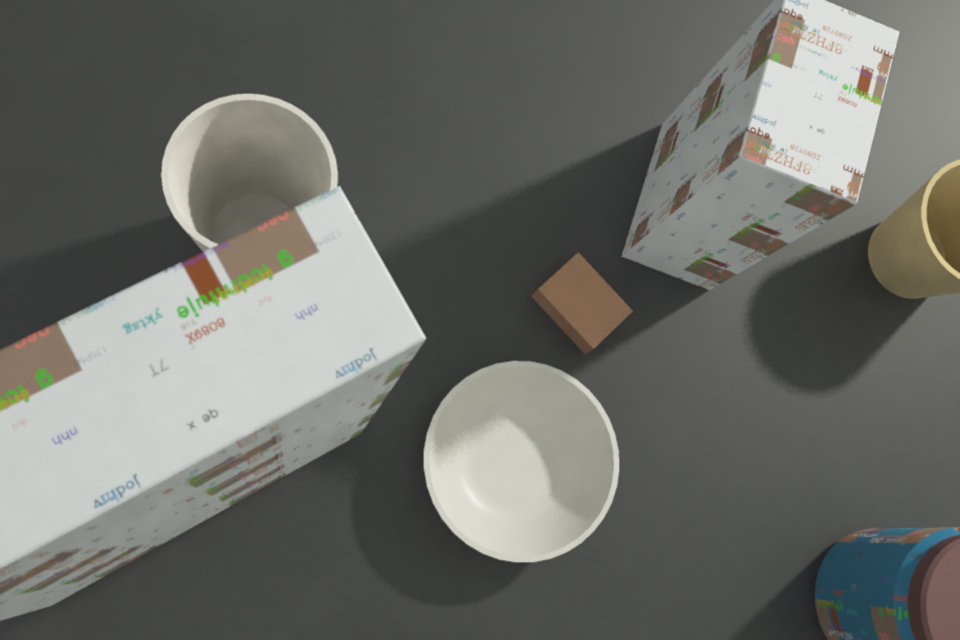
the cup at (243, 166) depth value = 22 inches
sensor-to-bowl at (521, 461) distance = 23 inches
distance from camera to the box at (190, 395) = 11 inches
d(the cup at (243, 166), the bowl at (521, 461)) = 9 inches
